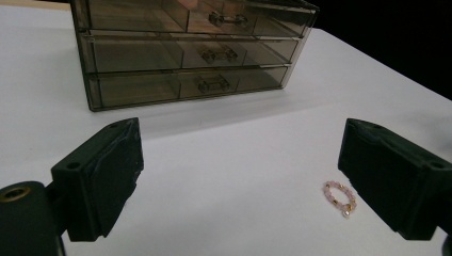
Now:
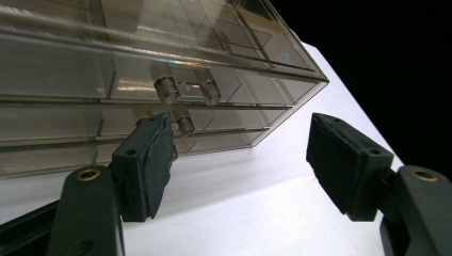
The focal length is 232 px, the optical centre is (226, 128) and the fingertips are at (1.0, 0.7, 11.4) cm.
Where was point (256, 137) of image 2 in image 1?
[283, 76]
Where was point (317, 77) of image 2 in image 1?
[308, 6]
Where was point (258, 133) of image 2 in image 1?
[284, 71]
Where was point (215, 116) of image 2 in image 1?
[248, 52]
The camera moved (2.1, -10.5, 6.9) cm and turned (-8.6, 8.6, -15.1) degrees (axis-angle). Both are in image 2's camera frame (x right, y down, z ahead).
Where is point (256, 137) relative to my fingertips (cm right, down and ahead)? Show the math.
Match in image 1: (283, 76)
Lens distortion: small
Corrected for the turn = (283, 76) rotated by (8.6, -8.6, 15.1) degrees = (265, 53)
Parallax in y = 53 - 137 = -84 px
Pixels from centre = 53 - 128 = -75 px
Depth = (focal length · move down - pixels from centre · move ahead) / parallax = (232 · (-10.5) - (-75) · 6.9) / (-84) = (-2436 - (-517.5)) / (-84) = -1918.5 / (-84) = 22.8 cm
Right of the camera = (x - centre x) · depth / focal length = (256 - 226) · 22.8 / 232 = 2.9 cm
Down from the camera = (y - centre y) · depth / focal length = (137 - 128) · 22.8 / 232 = 0.9 cm
From the fingertips = (right, down, depth) - fingertips = (2.9, 0.9, 22.8) - (1.0, 0.7, 11.4) = (1.9, 0.2, 11.4) cm
Would the fingertips close on that exact spot? no
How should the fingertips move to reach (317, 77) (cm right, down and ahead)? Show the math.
Match in image 1: (308, 6)
Lens distortion: small
Corrected for the turn = (308, 6) rotated by (8.6, -8.6, 15.1) degrees = (310, -11)
Parallax in y = -11 - 77 = -88 px
Pixels from centre = -11 - 128 = -139 px
Depth = (focal length · move down - pixels from centre · move ahead) / parallax = (232 · (-10.5) - (-139) · 6.9) / (-88) = (-2436 - (-959.1)) / (-88) = -1476.9 / (-88) = 16.8 cm
Right of the camera = (x - centre x) · depth / focal length = (317 - 226) · 16.8 / 232 = 6.6 cm
Down from the camera = (y - centre y) · depth / focal length = (77 - 128) · 16.8 / 232 = -3.7 cm
From the fingertips = (right, down, depth) - fingertips = (6.6, -3.7, 16.8) - (1.0, 0.7, 11.4) = (5.6, -4.4, 5.4) cm
Would the fingertips close on that exact spot? no
